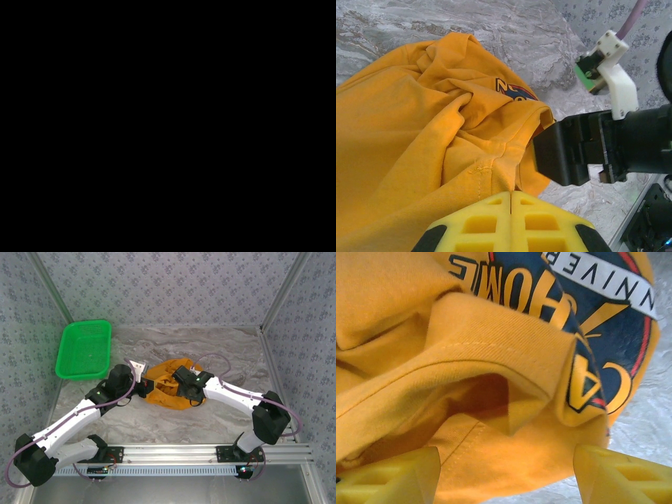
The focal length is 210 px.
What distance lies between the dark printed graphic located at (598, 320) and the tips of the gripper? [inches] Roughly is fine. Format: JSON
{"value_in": 4}
